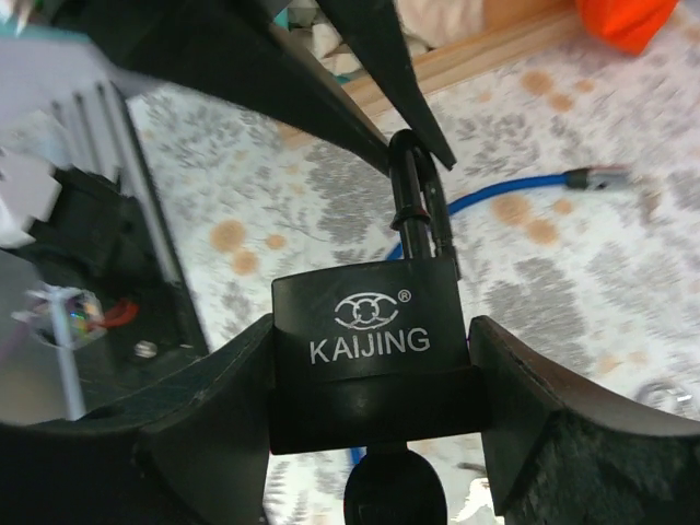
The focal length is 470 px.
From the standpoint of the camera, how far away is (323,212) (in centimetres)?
51.7

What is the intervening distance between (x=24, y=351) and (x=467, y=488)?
0.45 meters

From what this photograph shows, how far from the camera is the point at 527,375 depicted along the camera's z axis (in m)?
0.09

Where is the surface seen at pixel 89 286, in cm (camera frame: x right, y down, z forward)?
(-23.7, 2.2, 44.4)

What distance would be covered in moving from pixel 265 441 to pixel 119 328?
422 millimetres

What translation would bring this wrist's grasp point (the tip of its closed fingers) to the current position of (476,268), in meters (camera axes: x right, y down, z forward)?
(0.117, -0.014, 0.315)

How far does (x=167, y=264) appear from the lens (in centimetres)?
51.5

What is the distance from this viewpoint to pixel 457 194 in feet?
1.65

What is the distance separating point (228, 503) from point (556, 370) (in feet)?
0.23

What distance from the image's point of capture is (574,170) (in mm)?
475

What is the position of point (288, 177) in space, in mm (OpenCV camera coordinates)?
(-69, -96, 543)

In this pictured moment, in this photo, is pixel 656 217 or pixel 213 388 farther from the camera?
pixel 656 217

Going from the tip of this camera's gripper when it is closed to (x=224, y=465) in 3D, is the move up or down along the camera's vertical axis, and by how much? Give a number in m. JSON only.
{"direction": "down", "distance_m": 0.017}

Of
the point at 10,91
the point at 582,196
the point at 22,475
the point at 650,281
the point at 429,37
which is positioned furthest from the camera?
the point at 10,91

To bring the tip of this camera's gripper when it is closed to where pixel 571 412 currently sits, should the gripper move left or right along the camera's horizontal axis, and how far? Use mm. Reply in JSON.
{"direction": "right", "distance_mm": 25}

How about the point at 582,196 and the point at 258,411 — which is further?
the point at 582,196

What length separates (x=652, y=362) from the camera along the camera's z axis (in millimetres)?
402

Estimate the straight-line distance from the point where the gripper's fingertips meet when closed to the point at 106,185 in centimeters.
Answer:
35.2

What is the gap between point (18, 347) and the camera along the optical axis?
49.6 centimetres

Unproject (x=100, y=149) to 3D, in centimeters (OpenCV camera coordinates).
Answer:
(-30.5, -13.8, 59.8)

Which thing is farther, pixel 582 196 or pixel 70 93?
pixel 70 93

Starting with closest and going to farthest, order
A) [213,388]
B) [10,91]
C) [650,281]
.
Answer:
[213,388] < [650,281] < [10,91]

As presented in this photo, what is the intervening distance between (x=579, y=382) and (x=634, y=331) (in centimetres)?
39.5

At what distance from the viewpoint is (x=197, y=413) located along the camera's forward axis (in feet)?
0.25

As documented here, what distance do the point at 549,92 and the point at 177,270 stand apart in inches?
18.47

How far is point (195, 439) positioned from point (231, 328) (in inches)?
16.18

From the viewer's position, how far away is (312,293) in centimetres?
13.1
